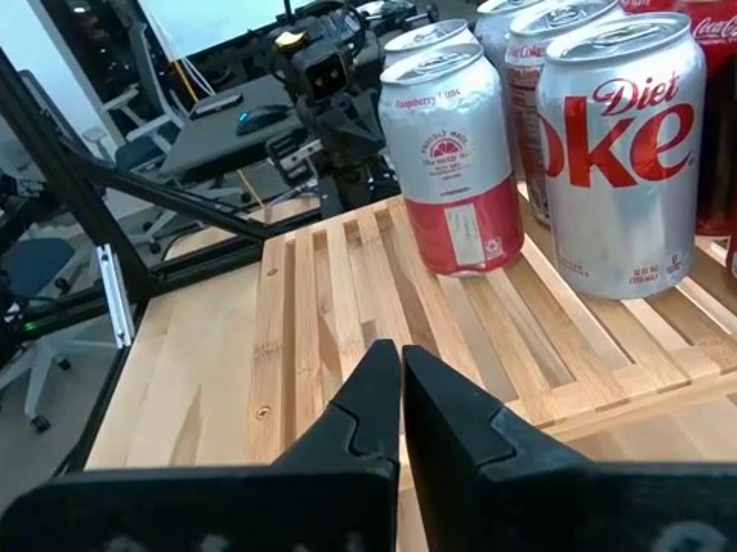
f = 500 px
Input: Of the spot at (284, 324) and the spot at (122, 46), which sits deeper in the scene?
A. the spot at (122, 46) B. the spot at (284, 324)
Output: A
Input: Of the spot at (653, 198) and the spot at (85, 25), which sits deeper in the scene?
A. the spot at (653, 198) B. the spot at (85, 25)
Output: B
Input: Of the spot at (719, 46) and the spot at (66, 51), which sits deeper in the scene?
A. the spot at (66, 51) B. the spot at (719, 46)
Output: A
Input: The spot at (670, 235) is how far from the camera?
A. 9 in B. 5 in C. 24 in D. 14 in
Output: A
